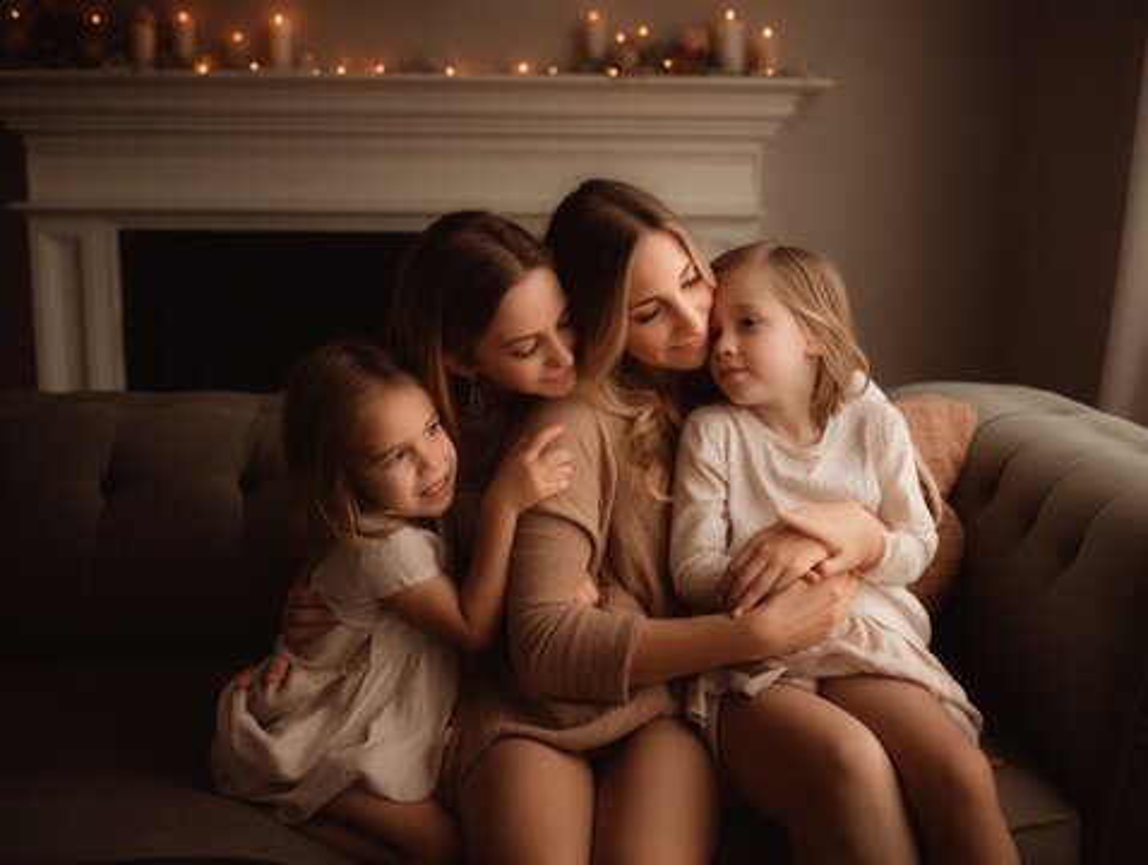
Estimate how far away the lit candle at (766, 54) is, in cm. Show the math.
Edge pixels: (765, 25), (768, 76)
Real size: about 16.2 cm
Apparent size = sqrt((768 - 765)^2 + (76 - 25)^2) = 51 px
Focal length: about 1130 px
Depth = focal length * real size / apparent size = 1130 * 16.2 / 51 = 358.9 cm
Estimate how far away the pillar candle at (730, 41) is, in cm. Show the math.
Edge pixels: (729, 8), (731, 74)
Real size: about 20.6 cm
Apparent size = sqrt((731 - 729)^2 + (74 - 8)^2) = 66 px
Depth = focal length * real size / apparent size = 1130 * 20.6 / 66 = 352.7 cm
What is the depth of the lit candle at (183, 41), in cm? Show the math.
Edge pixels: (184, 10), (186, 66)
Real size: about 17.3 cm
Apparent size = sqrt((186 - 184)^2 + (66 - 10)^2) = 56 px
Depth = focal length * real size / apparent size = 1130 * 17.3 / 56 = 349.1 cm
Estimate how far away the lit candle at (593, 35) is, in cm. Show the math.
Edge pixels: (595, 10), (594, 60)
Real size: about 15.9 cm
Apparent size = sqrt((595 - 594)^2 + (60 - 10)^2) = 50 px
Depth = focal length * real size / apparent size = 1130 * 15.9 / 50 = 359.3 cm
